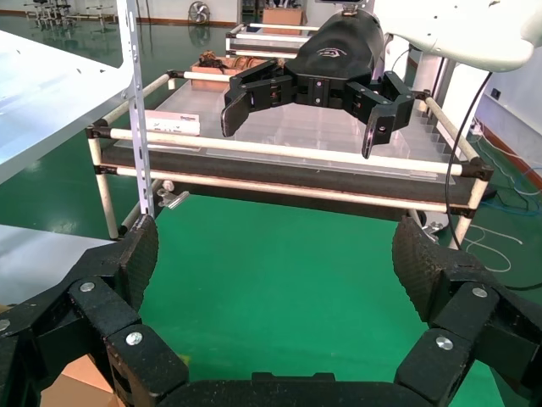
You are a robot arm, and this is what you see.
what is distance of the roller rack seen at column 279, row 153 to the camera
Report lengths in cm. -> 106.8 centimeters.
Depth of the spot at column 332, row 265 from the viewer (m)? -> 0.722 meters.
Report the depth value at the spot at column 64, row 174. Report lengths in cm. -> 241.8 centimeters.
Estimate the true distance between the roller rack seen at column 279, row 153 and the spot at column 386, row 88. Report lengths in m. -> 0.741 meters.
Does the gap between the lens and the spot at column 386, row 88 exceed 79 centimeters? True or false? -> False.
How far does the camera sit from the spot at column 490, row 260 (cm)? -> 203.0 centimeters.
